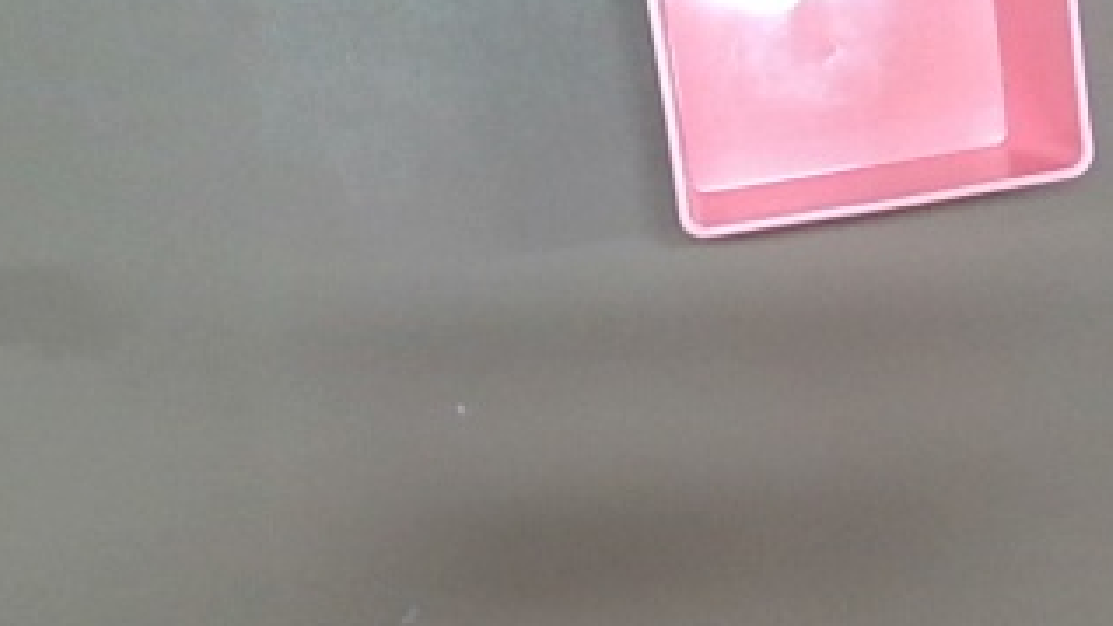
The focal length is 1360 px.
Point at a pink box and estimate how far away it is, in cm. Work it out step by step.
Pixel: (866, 43)
Opposite edges: (661, 79), (1076, 12)
Size in the image = √((1076 - 661)² + (79 - 12)²) = 420 px
True size ≈ 15.2 cm
Depth = focal length · true size / size in the image = 1360 · 15.2 / 420 = 49.2 cm
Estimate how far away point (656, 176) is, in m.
0.54
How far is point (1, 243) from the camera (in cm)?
53.9
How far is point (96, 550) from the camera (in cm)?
56.5
